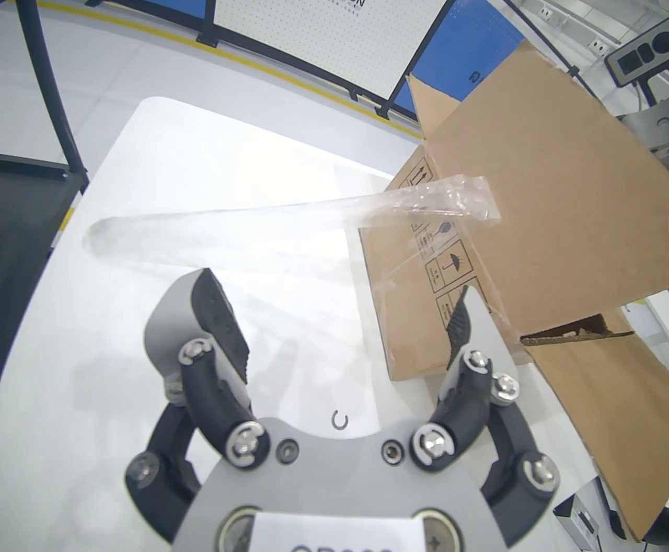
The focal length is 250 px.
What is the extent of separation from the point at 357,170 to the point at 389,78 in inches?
87.83

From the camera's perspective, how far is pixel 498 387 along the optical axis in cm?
7.9

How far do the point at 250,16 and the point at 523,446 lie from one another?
251.2cm

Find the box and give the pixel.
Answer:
(528, 209)

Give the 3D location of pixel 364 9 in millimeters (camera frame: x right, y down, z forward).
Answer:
(156, -1894, 1645)

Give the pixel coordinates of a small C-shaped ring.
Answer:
[339, 420]

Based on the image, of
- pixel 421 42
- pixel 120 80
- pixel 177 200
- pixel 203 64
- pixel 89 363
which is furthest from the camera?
pixel 421 42

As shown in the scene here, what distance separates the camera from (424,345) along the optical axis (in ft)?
0.835

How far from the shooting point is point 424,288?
0.268m

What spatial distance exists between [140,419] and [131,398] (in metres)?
0.018

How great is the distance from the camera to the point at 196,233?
11.13 inches

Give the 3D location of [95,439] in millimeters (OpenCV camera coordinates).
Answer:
(-181, 120, 168)

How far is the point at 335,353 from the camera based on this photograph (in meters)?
0.286

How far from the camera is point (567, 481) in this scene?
1.077 ft

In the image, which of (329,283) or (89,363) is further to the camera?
(329,283)

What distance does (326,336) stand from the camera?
11.49 inches

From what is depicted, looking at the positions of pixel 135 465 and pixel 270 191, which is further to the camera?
pixel 270 191

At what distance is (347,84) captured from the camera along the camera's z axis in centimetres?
209.8

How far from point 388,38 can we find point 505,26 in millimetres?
940
